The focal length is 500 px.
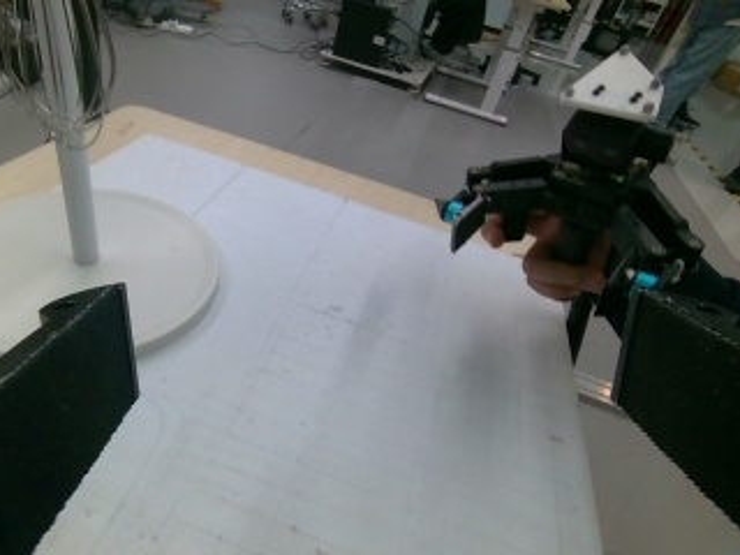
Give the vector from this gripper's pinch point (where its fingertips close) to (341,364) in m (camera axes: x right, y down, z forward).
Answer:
(-0.022, 0.058, 0.264)

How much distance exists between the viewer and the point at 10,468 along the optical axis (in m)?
0.06

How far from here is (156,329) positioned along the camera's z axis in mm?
339

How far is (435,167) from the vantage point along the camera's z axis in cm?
225.3

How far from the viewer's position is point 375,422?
0.35 m

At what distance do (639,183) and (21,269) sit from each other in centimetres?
43.1

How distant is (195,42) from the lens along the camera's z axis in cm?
283.5

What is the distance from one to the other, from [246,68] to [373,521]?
9.210 ft

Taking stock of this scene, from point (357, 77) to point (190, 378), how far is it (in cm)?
300.1

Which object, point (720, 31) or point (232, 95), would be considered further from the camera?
point (720, 31)

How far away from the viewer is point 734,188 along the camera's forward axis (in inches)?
120.72

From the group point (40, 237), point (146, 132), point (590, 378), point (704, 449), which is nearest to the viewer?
point (704, 449)

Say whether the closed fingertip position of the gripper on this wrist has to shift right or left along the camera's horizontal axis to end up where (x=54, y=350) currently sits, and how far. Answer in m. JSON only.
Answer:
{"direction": "left", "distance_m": 0.043}

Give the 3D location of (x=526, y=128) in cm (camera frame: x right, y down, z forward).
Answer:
(91.0, -88.1, 305.3)

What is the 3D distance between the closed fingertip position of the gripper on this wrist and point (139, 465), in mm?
230

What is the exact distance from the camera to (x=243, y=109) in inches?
88.09

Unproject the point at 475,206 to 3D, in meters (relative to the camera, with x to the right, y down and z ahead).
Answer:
(0.068, -0.046, 0.336)

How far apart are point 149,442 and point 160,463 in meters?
0.02

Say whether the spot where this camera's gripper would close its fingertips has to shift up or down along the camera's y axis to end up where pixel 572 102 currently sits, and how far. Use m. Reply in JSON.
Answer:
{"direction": "up", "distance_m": 0.117}

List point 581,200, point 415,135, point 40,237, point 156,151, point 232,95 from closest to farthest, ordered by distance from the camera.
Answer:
point 581,200
point 40,237
point 156,151
point 232,95
point 415,135

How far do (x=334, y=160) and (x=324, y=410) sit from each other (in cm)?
180.6

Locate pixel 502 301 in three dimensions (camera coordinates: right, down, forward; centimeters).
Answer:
(12.7, 2.4, 50.2)

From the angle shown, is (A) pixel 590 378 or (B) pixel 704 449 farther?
(A) pixel 590 378

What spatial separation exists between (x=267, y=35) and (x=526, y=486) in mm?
3539

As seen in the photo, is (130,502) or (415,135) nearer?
(130,502)

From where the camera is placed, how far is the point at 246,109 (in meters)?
2.24

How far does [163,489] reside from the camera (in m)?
0.27
